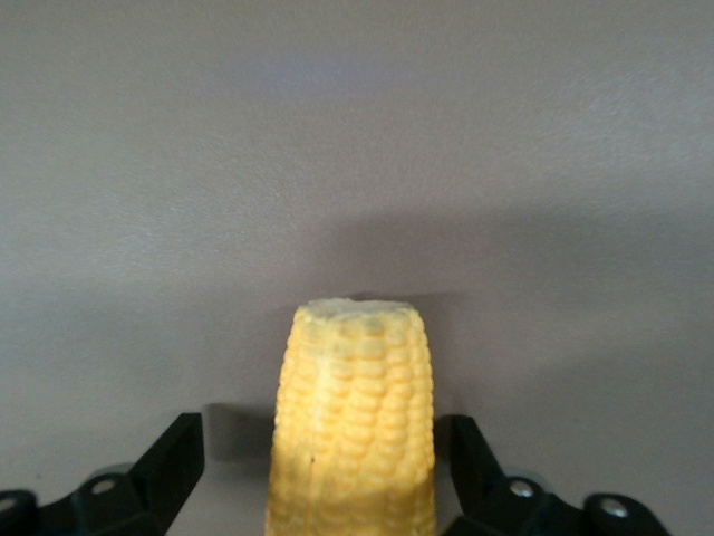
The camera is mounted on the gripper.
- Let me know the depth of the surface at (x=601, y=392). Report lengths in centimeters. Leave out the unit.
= 13.8
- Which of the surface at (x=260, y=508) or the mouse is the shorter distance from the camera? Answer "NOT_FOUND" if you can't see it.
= NOT_FOUND
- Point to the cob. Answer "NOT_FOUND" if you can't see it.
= (x=355, y=414)
